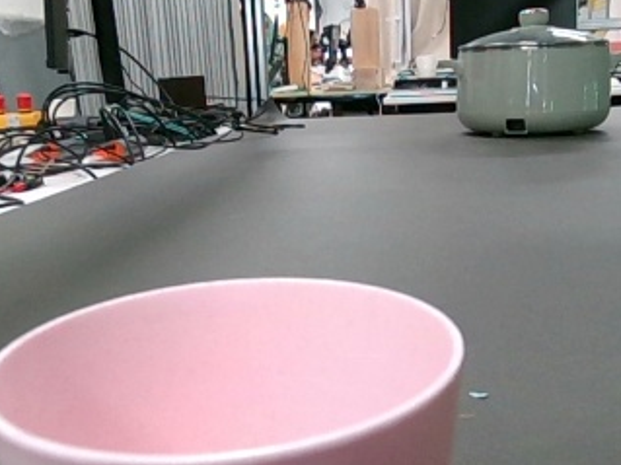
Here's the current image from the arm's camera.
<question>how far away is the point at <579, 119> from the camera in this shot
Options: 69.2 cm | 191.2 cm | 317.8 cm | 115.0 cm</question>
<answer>115.0 cm</answer>
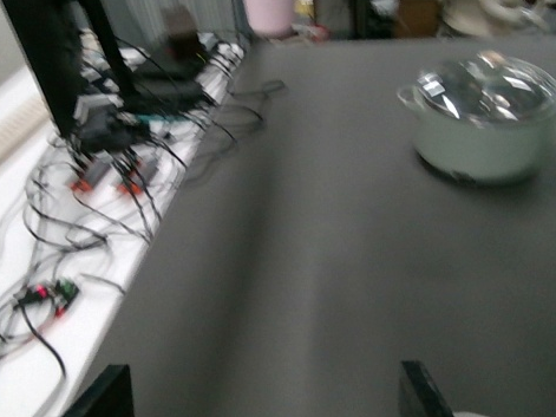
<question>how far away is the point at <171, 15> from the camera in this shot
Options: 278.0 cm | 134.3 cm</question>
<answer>134.3 cm</answer>
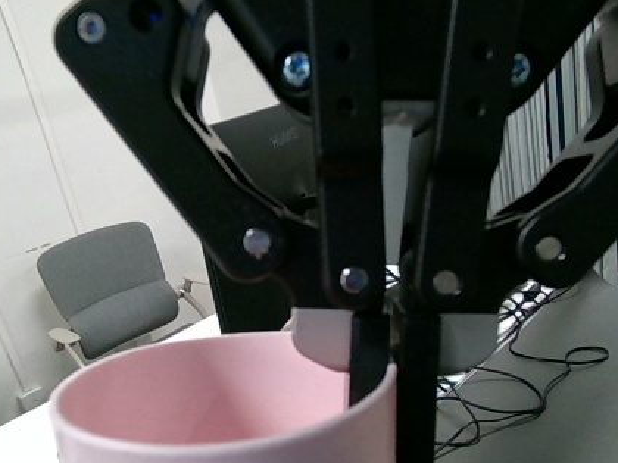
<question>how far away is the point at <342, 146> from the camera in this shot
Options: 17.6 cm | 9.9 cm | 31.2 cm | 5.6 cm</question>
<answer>9.9 cm</answer>
